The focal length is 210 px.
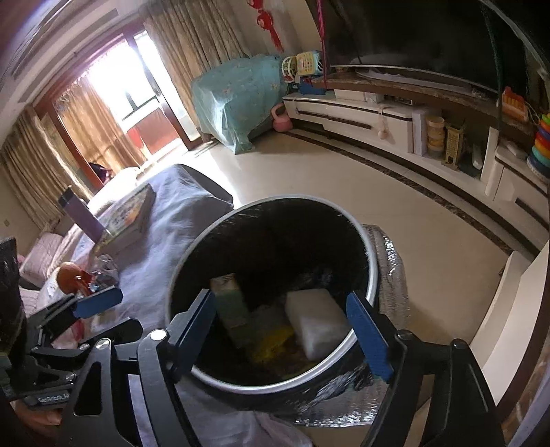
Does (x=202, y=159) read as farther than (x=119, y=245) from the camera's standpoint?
Yes

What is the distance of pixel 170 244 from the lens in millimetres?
277

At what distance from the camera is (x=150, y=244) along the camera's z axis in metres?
0.304

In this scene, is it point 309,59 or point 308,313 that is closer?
point 308,313

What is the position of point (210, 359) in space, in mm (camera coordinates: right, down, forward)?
(-63, 113, 165)

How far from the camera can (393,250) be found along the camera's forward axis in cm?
44.8

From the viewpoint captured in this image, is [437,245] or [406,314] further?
[437,245]

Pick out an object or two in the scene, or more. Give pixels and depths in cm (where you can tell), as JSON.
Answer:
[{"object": "black-lined trash bin", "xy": [373, 275], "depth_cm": 13.4}, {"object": "green milk carton", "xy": [229, 304], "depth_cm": 21.5}, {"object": "yellow wrapper", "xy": [270, 344], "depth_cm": 20.8}, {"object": "book", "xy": [132, 211], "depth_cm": 37.7}, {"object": "purple bottle", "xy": [82, 216]}, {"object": "white foam block", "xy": [315, 317], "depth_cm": 18.9}]

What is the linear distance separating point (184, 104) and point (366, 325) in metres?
2.556

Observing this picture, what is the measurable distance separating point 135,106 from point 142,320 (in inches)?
144.27

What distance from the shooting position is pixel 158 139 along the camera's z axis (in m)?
2.815

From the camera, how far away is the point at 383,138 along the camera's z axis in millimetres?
876

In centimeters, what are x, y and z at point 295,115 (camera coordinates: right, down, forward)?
(13.0, -93.3, 145.8)

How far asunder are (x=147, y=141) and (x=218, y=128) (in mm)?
1944

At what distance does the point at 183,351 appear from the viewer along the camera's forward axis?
68 mm

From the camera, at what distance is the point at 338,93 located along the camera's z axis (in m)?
0.987

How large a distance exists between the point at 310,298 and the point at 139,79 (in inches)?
148.10

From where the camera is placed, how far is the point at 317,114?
122.0cm
